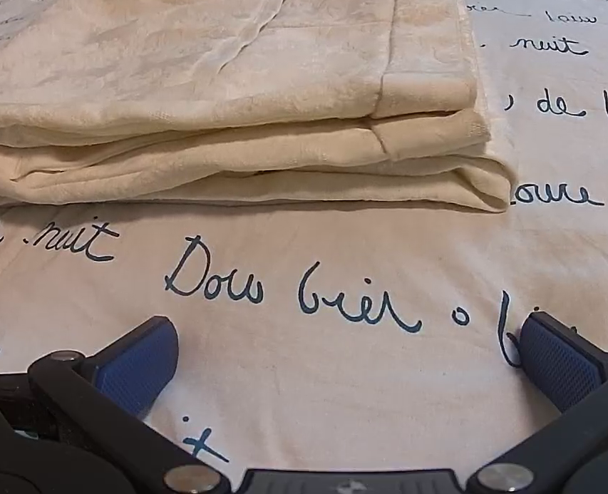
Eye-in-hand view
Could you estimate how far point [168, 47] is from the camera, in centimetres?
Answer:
Point [168, 47] sits about 24.1 centimetres away.
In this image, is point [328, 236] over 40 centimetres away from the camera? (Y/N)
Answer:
N
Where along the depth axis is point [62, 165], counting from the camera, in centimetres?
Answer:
It's 18.2 centimetres away.
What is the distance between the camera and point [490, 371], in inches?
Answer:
Estimated at 5.2 inches.
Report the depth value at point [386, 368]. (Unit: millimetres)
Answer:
It's about 137 millimetres away.
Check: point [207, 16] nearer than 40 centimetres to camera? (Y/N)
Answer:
Y
